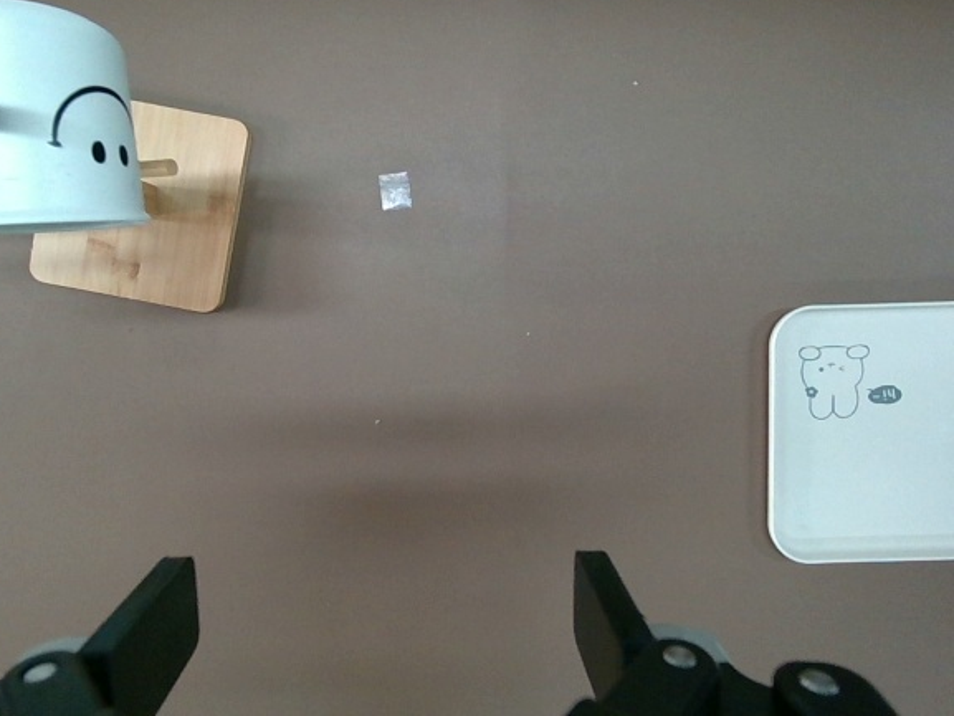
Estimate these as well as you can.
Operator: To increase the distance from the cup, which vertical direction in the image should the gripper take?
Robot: down
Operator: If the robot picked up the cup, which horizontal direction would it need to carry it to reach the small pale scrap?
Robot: right
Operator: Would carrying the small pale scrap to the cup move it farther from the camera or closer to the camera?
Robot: closer
